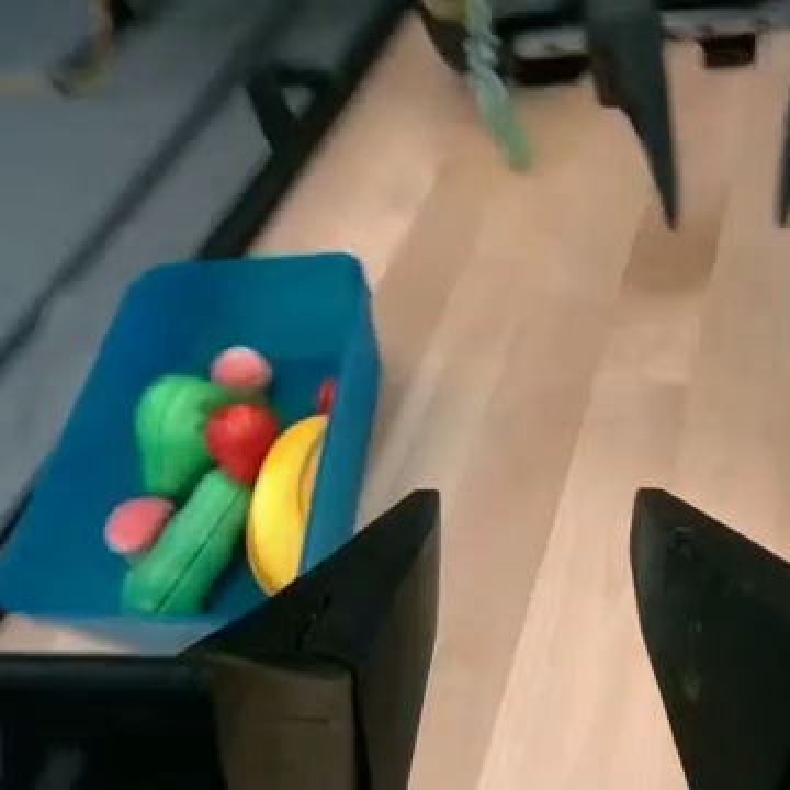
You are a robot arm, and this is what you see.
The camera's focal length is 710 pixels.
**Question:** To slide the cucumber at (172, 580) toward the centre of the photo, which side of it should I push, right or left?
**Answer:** Left

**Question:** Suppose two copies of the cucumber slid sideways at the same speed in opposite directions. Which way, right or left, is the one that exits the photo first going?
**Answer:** Left

